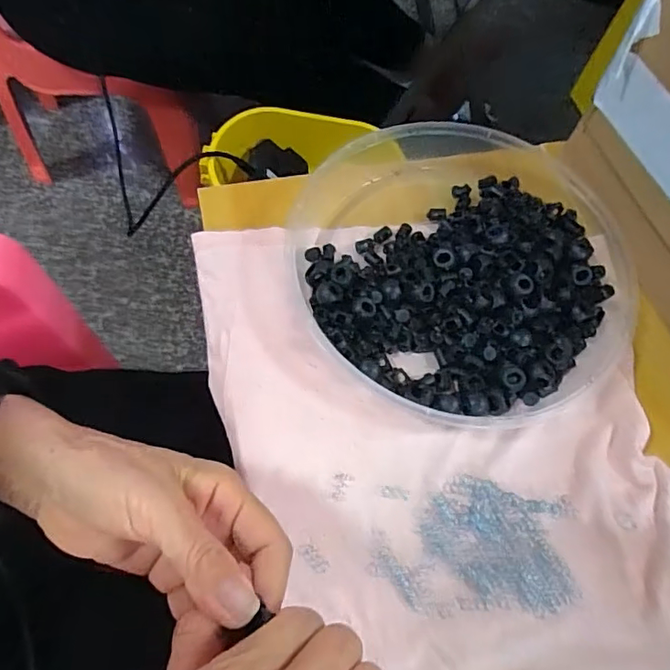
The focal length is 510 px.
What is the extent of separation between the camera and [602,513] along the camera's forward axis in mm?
314

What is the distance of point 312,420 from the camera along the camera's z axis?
328 millimetres

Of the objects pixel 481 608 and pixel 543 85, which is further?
pixel 543 85

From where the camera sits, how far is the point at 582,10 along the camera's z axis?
4.794 ft

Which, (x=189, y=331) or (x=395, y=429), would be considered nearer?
(x=395, y=429)

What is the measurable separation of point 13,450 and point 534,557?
0.931ft

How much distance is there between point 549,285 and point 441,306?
0.07 meters

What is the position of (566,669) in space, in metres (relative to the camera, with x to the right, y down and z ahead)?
(0.123, 0.179, 0.274)

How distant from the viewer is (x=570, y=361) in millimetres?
348

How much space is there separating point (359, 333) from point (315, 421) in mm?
64

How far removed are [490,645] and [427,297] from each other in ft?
0.68

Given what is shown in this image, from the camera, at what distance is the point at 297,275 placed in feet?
1.21

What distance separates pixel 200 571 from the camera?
20.6cm

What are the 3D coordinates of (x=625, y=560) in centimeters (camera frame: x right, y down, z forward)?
(17.2, 13.4, 30.4)

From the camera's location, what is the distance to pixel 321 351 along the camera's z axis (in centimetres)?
34.8

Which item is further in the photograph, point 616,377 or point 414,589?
point 616,377

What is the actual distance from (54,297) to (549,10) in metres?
1.60

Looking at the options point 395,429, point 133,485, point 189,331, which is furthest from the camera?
point 189,331

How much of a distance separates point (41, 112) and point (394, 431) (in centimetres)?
112.0

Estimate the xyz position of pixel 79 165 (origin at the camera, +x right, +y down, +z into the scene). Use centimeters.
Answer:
(-52.5, -34.9, 105.4)

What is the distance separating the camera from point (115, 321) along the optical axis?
0.91 meters

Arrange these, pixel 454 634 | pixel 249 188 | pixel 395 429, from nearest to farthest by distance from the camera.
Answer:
pixel 454 634 < pixel 395 429 < pixel 249 188

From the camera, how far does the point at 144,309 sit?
0.92 meters
